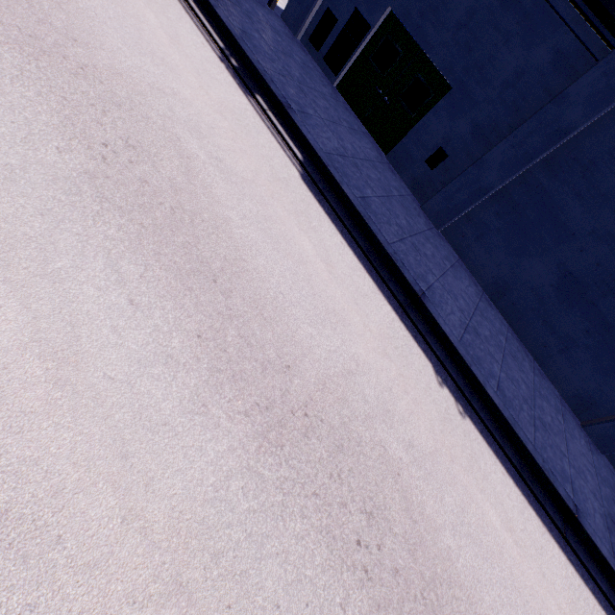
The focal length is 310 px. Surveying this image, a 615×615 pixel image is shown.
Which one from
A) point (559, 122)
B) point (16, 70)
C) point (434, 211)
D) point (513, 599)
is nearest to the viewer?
point (16, 70)

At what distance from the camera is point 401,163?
9758 mm

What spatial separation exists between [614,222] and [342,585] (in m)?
9.69

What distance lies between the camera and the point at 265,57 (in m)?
7.45

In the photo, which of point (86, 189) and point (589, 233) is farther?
point (589, 233)

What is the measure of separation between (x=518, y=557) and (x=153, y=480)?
5352mm

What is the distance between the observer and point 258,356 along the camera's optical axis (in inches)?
132

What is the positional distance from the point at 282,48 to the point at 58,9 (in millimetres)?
6325

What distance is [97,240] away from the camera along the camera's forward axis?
286cm

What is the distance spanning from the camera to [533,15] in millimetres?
7195

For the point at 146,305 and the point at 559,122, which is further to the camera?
the point at 559,122

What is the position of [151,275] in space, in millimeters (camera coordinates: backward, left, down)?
(-3029, 1538, -317)

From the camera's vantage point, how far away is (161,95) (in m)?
4.56

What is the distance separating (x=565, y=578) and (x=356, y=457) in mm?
4775

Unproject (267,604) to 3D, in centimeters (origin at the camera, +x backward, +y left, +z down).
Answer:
(-231, 30, 223)

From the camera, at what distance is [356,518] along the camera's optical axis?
10.3ft

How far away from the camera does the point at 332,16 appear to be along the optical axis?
960cm

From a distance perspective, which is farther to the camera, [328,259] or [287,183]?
[287,183]

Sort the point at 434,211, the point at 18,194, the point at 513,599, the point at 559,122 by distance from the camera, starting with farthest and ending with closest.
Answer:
the point at 434,211 > the point at 559,122 > the point at 513,599 > the point at 18,194

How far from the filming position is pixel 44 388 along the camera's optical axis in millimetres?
2111

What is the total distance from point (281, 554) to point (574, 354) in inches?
391

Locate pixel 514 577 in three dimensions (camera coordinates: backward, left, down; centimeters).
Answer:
(-424, -285, 372)

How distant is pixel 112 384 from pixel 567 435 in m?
10.1
